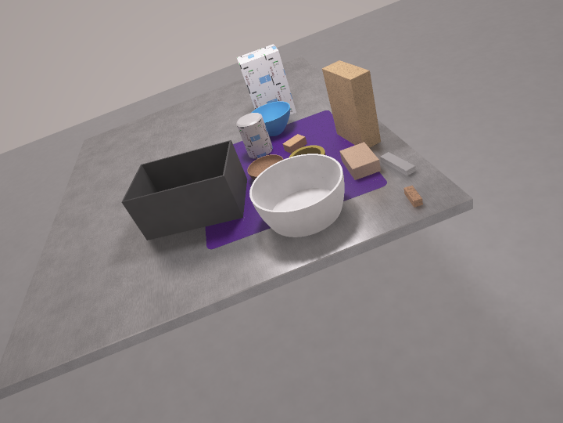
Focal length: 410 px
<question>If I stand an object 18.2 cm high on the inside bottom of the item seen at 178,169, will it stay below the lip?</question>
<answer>No.</answer>
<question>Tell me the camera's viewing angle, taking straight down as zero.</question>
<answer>~54°.</answer>
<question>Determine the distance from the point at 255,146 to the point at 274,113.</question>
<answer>~20.0 cm.</answer>
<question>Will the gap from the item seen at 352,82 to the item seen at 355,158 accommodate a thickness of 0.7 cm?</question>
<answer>Yes.</answer>
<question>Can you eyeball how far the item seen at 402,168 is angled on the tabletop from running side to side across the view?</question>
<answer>~63°.</answer>
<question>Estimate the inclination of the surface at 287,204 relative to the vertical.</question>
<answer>~90°.</answer>
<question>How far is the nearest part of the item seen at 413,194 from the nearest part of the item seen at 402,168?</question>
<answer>~5.7 cm.</answer>
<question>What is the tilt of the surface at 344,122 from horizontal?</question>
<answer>~90°.</answer>
